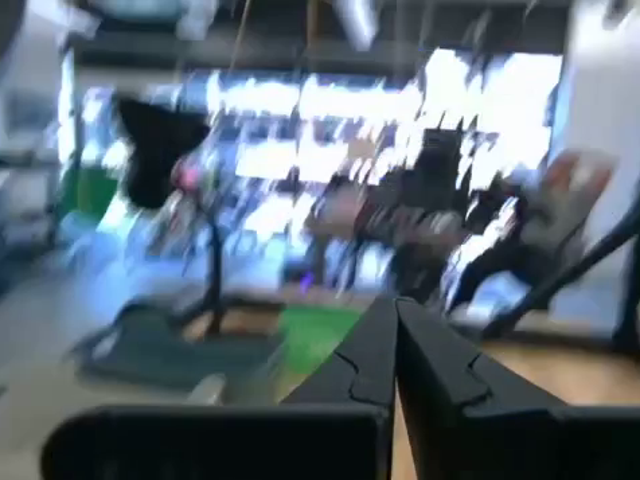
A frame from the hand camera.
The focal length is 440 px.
Looking at this photo, is the surface at <546, 441> farther from the camera than the surface at <299, 102>?
(A) Yes (B) No
Answer: B
how far away is the surface at <18, 252> from the camera in this shot
(A) 7.3 m (B) 14.3 m (C) 3.7 m (D) 1.9 m
Answer: C
So how much further back is the surface at <264, 112> than the surface at <63, 284>, then?
(A) 0.9 m (B) 0.6 m
Answer: B
Depth to the surface at <637, 397>, please.
(A) 0.6 m (B) 0.2 m (C) 0.3 m (D) 0.4 m
Answer: A
what is distance of the surface at <36, 55> to the camera
(A) 1.4 m (B) 1.9 m (C) 3.8 m (D) 2.7 m
Answer: C
